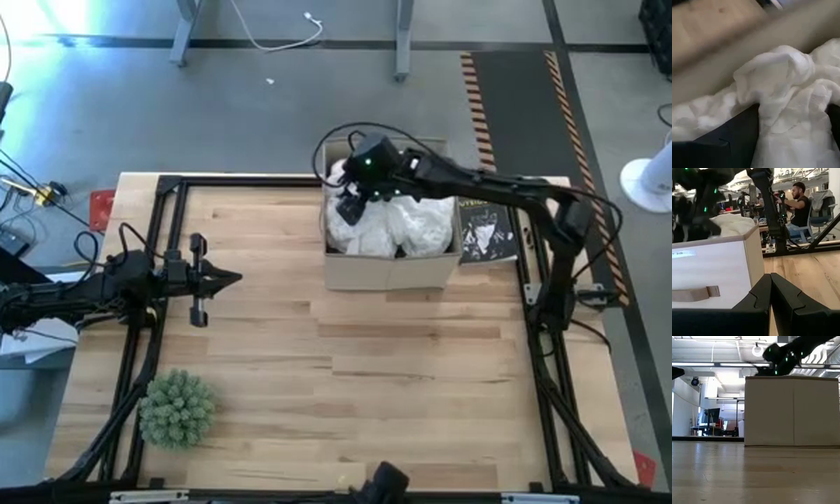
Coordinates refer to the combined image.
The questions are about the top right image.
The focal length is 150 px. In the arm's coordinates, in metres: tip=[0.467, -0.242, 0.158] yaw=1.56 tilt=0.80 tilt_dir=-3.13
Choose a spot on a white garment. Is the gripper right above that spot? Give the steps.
White garment: pixel (787, 70)
Where the gripper would land: (793, 110)
Offset right in the picture ≈ -0.004 m
Offset up in the picture ≈ 0.019 m
Picture right, in the arm's axes = (cos(yaw), sin(yaw)) = (cos(1.56), sin(1.56)) = (0.011, 1.000)
Picture up, in the arm's axes = (-sin(yaw), cos(yaw)) = (-1.000, 0.011)
Move = offset right × picture right + offset up × picture up = -0.004 × (0.011, 1.000) + 0.019 × (-1.000, 0.011) = (-0.019, -0.004) m
New position = tip + move = (0.467, -0.242) + (-0.019, -0.004) = (0.448, -0.246) m
Length of the move = √((-0.019)² + (-0.004)²) = 0.019 m
Lined up (within 0.02 m)? 0.019 < 0.02, so yes
